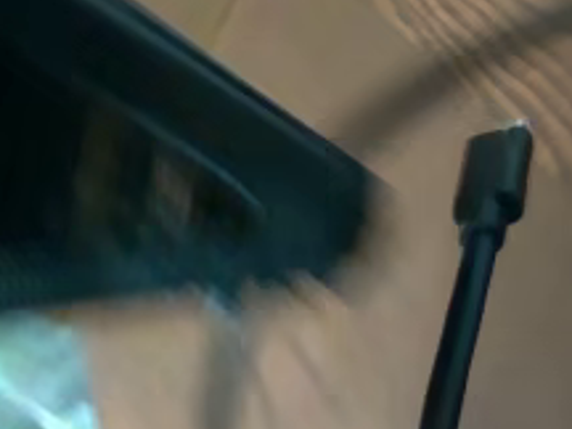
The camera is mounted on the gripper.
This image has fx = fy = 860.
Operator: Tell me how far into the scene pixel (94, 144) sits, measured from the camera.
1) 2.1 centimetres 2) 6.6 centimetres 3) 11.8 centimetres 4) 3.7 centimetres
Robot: 3
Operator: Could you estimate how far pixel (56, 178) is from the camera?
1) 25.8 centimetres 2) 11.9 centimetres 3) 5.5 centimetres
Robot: 2
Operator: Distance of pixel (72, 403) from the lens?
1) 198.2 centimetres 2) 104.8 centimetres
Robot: 2
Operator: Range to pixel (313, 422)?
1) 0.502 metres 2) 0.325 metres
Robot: 1
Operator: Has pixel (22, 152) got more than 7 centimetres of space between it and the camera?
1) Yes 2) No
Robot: 1
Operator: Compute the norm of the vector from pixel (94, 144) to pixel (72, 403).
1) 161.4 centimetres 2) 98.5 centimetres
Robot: 2
